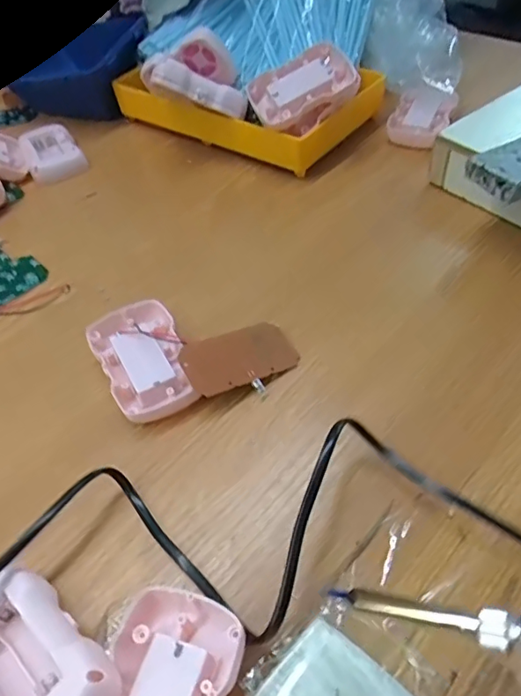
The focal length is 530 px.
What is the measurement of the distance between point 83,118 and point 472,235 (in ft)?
1.417

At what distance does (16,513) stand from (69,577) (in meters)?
0.061

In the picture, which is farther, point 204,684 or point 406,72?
point 406,72

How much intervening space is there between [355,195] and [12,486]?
34.0 centimetres

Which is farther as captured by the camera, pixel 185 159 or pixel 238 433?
pixel 185 159

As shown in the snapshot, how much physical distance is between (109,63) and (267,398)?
0.411 meters

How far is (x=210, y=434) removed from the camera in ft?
0.998

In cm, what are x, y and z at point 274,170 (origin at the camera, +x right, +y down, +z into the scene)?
(1.2, -16.2, 48.0)

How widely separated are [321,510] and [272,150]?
0.321 metres

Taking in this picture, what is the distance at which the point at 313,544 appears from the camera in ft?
0.853

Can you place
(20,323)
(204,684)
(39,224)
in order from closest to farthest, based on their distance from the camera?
(204,684)
(20,323)
(39,224)

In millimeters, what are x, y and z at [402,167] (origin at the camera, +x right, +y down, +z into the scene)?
(126, -160, 466)

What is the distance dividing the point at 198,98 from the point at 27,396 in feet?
0.952

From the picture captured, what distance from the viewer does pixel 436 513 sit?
0.265 meters

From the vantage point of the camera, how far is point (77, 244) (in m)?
0.442

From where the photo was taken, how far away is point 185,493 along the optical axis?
0.283 m

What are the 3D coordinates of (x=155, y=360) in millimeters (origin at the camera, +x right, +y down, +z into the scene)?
(-65, 8, 325)

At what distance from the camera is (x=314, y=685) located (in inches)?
8.44

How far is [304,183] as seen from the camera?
0.469 m

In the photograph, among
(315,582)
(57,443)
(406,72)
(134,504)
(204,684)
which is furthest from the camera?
(406,72)

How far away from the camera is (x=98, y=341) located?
348mm

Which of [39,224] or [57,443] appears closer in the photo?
[57,443]

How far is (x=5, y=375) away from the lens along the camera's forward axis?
35.2 centimetres
